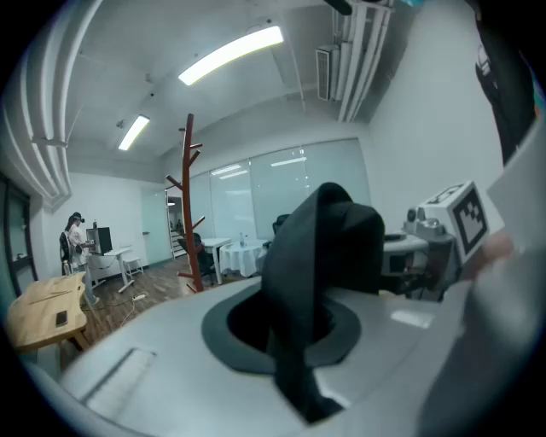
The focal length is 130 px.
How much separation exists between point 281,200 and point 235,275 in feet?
6.04

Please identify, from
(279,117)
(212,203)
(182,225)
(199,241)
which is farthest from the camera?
(182,225)

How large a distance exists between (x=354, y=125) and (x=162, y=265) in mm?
6181

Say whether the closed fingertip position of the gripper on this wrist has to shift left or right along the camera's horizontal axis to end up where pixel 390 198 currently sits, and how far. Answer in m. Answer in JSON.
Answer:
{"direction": "right", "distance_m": 1.932}

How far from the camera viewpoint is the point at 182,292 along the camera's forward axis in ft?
6.15

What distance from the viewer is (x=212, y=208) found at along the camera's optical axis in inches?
115.40

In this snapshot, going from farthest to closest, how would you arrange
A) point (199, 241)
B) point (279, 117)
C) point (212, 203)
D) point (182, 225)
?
point (182, 225) → point (212, 203) → point (279, 117) → point (199, 241)

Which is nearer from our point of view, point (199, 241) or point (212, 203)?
point (199, 241)

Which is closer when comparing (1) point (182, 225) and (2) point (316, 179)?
(2) point (316, 179)

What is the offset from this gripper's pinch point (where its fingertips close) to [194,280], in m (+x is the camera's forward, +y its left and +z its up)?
(0.411, 0.384, -0.258)

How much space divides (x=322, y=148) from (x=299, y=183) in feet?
2.68

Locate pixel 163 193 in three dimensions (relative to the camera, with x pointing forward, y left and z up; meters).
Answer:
(3.444, 3.623, 0.729)

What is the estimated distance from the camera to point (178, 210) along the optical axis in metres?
3.61

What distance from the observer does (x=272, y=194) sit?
8.228ft

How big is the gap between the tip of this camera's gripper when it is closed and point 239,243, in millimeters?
2142

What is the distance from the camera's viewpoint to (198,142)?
2.98 metres

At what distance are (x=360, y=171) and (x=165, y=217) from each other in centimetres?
541.5

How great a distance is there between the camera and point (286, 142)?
2.38 metres

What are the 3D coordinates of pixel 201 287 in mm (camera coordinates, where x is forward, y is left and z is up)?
(535, 352, -352)

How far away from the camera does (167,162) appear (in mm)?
3405

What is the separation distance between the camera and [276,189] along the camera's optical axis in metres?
2.48

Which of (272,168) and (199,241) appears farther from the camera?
(272,168)

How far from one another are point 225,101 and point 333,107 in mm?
2207

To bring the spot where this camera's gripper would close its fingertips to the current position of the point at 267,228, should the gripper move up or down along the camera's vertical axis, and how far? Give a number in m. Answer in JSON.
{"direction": "down", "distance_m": 0.204}

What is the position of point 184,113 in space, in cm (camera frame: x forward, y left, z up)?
(195.9, 187.7, 216.6)

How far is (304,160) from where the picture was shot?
231.6cm

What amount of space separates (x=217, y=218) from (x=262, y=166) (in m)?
1.57
